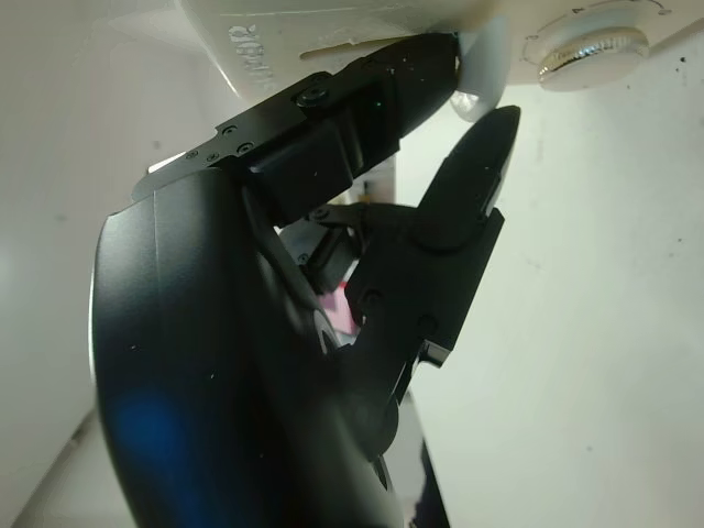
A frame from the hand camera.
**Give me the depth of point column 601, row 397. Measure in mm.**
Maybe 179 mm.

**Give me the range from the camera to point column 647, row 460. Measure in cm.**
The camera is 15.6 cm from point column 647, row 460.

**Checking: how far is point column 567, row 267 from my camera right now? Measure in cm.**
Its depth is about 18.7 cm.

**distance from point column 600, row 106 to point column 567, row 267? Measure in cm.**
8.6 cm or so.

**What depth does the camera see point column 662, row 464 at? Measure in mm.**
Roughly 148 mm.

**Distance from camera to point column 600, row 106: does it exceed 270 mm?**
nope

